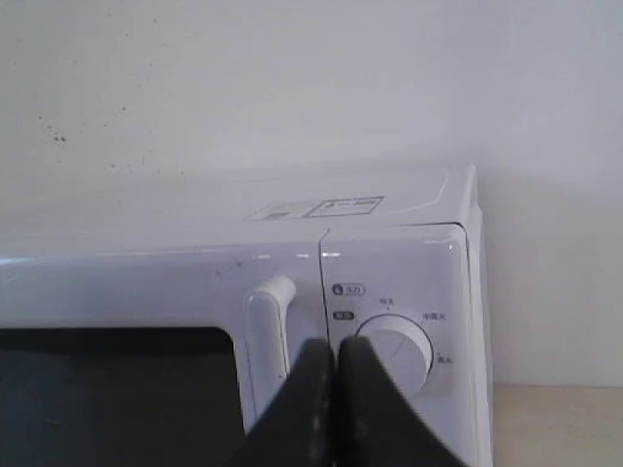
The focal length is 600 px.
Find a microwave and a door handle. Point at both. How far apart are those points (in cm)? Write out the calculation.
Microwave: at (128, 325), depth ≈ 39.4 cm
Door handle: at (268, 302), depth ≈ 32.7 cm
Difference across the image ≈ 10.1 cm
Depth difference = 39.4 - 32.7 = 6.7 cm
Straight-line distance = sqrt(difference across the image^2 + depth difference^2) = sqrt(10.1^2 + 6.7^2) = 12.1 cm
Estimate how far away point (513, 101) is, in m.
0.605
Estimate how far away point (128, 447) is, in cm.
42.7
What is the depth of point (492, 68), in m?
0.601
